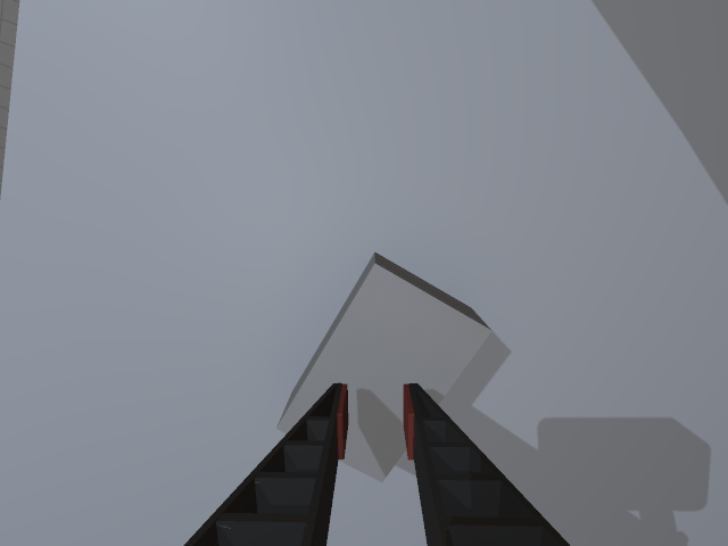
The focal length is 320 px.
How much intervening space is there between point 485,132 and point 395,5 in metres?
0.06

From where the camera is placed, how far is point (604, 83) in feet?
0.45

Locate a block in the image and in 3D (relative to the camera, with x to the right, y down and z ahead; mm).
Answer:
(386, 357), at (9, 36, 136)

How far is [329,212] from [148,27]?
0.11 meters

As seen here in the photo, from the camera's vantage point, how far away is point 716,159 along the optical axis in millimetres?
141

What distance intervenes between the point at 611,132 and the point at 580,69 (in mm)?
30

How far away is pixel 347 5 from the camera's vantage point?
0.13m

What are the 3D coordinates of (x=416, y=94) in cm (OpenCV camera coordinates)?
(2.3, -7.7, 14.0)

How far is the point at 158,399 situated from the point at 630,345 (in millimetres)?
248

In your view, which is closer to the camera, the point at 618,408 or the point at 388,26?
the point at 388,26

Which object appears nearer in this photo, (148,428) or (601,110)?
(601,110)

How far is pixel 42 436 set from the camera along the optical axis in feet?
0.60

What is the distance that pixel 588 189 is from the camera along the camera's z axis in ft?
0.48

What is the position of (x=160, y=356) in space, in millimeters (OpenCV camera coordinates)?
(-107, 44, 171)

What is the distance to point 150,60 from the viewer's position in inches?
5.51

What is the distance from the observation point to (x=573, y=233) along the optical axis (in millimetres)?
150

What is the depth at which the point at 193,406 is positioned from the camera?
17.7 cm
